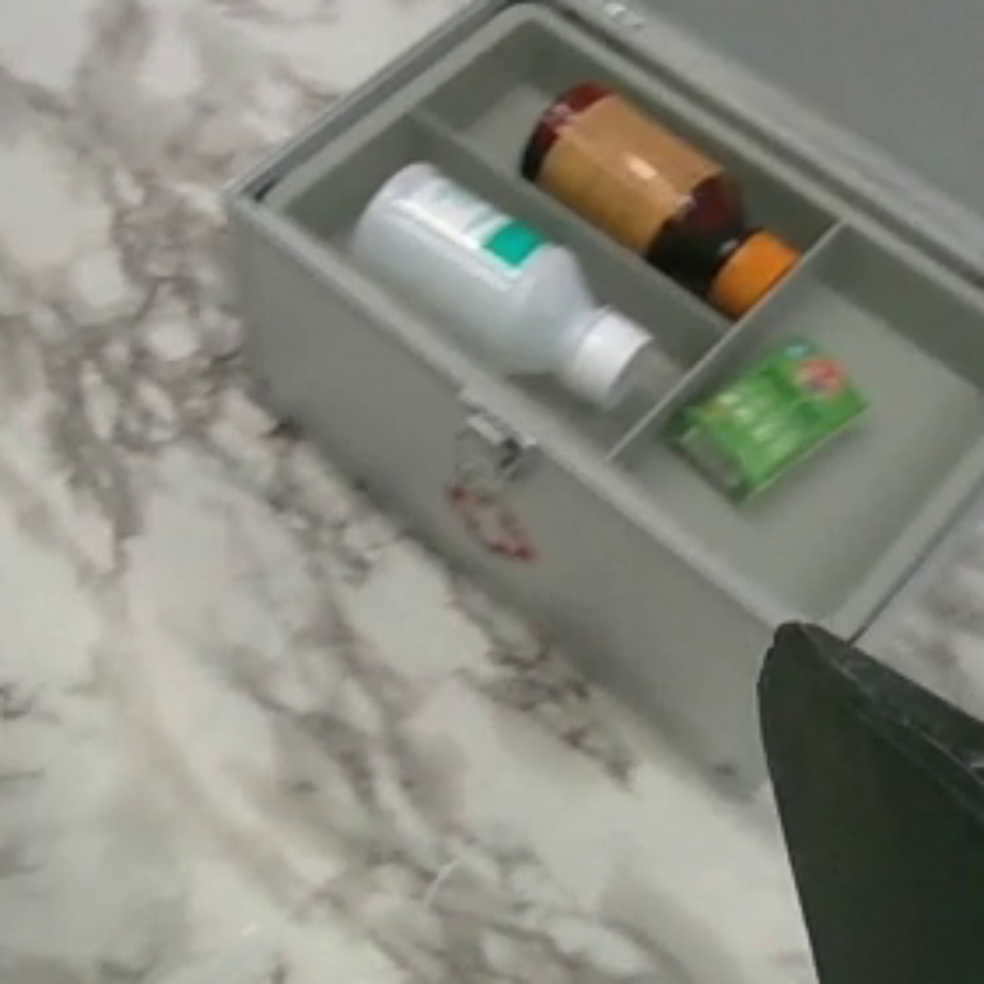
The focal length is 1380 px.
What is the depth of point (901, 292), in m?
0.471
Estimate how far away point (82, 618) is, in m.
0.506
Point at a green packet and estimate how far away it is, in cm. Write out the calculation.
Location: (796, 400)
Edge pixels: (736, 376), (800, 460)
Apparent span = √((800 − 736)² + (460 − 376)²) = 106 px
True span ≈ 3.4 cm
Depth = focal length × true span ÷ apparent span = 1380 × 3.4 ÷ 106 = 44.3 cm
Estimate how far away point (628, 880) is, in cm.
46.6
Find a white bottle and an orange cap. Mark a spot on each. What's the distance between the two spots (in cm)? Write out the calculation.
White bottle: at (506, 288), depth ≈ 43.5 cm
Orange cap: at (765, 260), depth ≈ 45.3 cm
Gap in the image plane ≈ 8.7 cm
Depth gap = 45.3 − 43.5 = 1.8 cm
Distance = √(gap in the image plane² + depth gap²) = √(8.7² + 1.8²) = 8.9 cm
